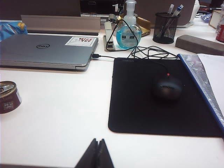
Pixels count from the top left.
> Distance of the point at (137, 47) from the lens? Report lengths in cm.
approx. 56.1 centimeters
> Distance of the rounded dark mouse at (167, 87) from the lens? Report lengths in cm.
approx. 32.1 centimeters
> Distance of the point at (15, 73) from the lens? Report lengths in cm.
approx. 41.4 centimeters
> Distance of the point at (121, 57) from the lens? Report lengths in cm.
approx. 51.0 centimeters
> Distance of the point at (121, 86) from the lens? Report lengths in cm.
approx. 36.9 centimeters
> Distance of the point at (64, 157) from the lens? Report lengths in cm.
approx. 22.6 centimeters
